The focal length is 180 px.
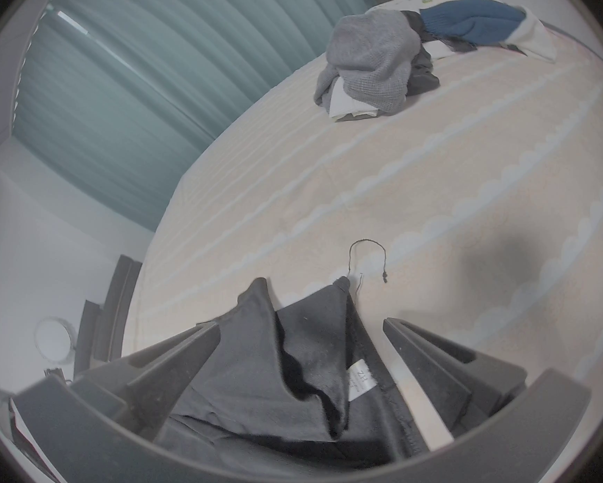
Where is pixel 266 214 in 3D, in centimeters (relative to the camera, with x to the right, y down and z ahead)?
(-5.1, -3.8, 25.4)

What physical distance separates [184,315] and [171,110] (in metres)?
1.590

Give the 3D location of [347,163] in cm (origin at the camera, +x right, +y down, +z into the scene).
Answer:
(5.6, -9.4, 20.3)

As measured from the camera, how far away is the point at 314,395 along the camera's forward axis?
11.1 centimetres

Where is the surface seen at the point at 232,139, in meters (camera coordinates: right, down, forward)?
(-0.293, -0.430, 0.670)

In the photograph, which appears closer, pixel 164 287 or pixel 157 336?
pixel 157 336

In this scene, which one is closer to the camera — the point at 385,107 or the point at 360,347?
the point at 360,347

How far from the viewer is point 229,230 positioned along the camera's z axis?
301mm

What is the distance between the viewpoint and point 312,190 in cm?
21.7

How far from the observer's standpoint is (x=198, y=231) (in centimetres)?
40.6

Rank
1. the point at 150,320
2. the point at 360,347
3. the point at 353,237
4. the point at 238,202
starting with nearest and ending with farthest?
the point at 360,347 < the point at 353,237 < the point at 238,202 < the point at 150,320

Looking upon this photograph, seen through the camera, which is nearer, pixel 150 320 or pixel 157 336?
pixel 157 336

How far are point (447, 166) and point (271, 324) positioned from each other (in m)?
0.220

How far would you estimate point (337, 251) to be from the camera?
16.2 cm

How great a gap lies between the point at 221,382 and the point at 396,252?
0.734ft

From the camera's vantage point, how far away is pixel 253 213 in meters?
0.275

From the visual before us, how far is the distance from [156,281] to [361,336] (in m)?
0.641

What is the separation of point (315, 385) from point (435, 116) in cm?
29.5

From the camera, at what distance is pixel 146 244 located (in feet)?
6.519

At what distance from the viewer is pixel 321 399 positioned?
107 millimetres

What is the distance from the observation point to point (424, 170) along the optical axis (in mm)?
142

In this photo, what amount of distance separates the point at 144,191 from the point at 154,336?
1999mm

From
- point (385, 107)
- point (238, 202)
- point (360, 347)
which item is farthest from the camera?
point (238, 202)
